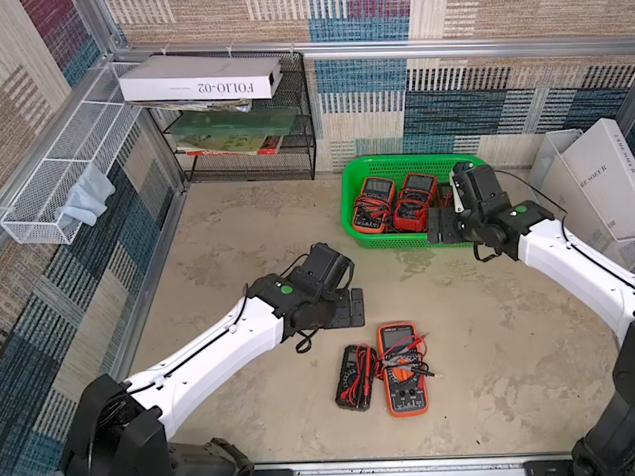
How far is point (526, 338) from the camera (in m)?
0.934
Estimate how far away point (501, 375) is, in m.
0.881
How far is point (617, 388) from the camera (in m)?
0.528
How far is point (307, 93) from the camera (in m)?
1.032
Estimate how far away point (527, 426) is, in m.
0.822
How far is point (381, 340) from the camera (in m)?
0.877
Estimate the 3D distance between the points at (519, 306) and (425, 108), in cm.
53.2
